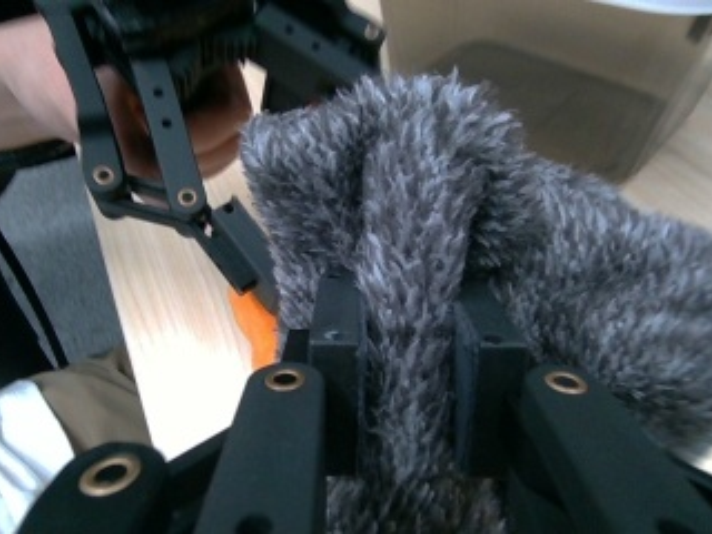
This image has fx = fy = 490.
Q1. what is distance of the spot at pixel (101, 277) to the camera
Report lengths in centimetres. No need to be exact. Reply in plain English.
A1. In camera coordinates, the spot at pixel (101, 277) has a depth of 123 centimetres.

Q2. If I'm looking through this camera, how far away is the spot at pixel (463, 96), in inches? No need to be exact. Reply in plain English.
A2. Seen from the camera, the spot at pixel (463, 96) lies at a depth of 3 inches.

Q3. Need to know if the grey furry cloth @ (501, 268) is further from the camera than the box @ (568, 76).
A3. no

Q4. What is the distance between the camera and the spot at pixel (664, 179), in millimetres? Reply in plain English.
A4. The z-distance from the camera to the spot at pixel (664, 179) is 314 millimetres.

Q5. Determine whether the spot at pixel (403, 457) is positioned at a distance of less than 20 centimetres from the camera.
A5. yes

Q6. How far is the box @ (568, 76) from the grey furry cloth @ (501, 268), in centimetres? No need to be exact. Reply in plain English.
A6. Taking depth into account, the box @ (568, 76) and the grey furry cloth @ (501, 268) are 23 centimetres apart.

